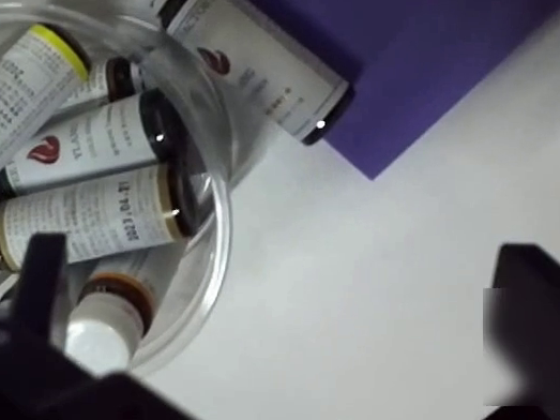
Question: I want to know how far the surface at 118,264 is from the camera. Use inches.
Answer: about 9.3 inches

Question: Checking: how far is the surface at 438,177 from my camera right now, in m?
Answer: about 0.278 metres

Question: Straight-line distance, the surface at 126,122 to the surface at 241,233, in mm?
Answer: about 82 millimetres

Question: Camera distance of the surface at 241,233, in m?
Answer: about 0.292 metres

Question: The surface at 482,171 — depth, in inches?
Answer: about 10.9 inches

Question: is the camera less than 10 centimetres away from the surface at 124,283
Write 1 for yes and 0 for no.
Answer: 0

